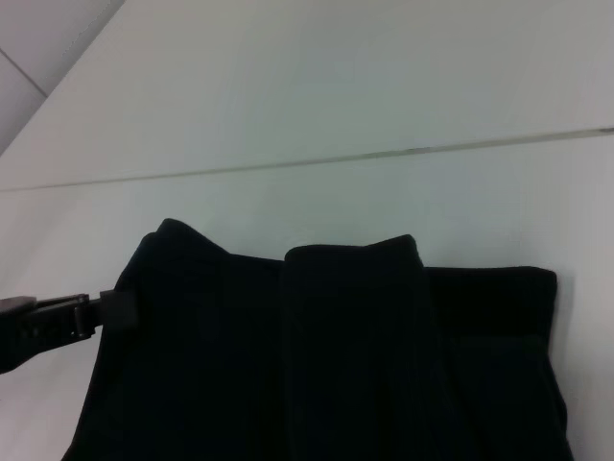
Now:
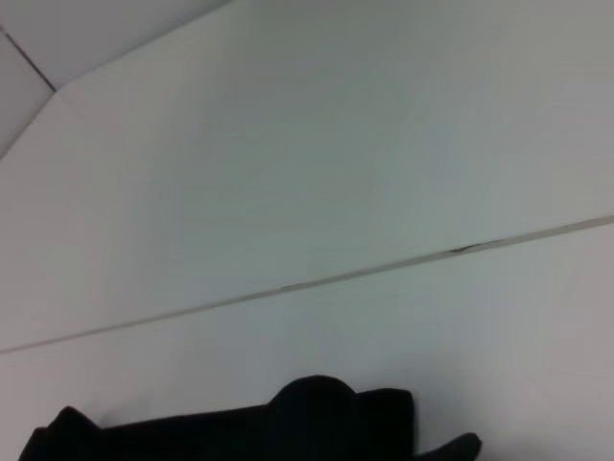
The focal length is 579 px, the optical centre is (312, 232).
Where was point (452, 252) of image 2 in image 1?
[597, 130]
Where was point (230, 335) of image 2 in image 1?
[350, 189]
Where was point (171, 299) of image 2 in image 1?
[292, 149]
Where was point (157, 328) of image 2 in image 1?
[279, 175]
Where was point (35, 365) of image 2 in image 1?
[165, 194]
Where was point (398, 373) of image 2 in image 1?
[520, 241]
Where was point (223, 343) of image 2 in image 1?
[342, 195]
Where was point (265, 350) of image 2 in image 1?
[383, 205]
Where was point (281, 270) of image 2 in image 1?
[406, 132]
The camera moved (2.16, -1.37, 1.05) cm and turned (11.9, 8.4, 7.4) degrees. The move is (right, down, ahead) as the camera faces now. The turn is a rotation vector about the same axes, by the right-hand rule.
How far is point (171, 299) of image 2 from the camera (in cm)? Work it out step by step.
Match in image 1: (292, 149)
Lens distortion: small
Without the rotation = (292, 149) rotated by (-11.9, -8.4, -7.4) degrees = (203, 278)
Shift in x = 203 - 171 = 32 px
Pixels from centre = 203 - 312 = -109 px
Depth = (focal length · move right - pixels from centre · move ahead) / shift = (579 · 2.16 - (-109) · 1.05) / 32 = (1250.64 - (-114.45)) / 32 = 1365.09 / 32 = 42.7 cm
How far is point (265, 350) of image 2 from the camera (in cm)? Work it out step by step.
Match in image 1: (383, 205)
Lens distortion: small
Without the rotation = (383, 205) rotated by (-11.9, -8.4, -7.4) degrees = (302, 322)
Shift in x = 302 - 265 = 37 px
Pixels from centre = 302 - 312 = -10 px
Depth = (focal length · move right - pixels from centre · move ahead) / shift = (579 · 2.16 - (-10) · 1.05) / 37 = (1250.64 - (-10.5)) / 37 = 1261.14 / 37 = 34.1 cm
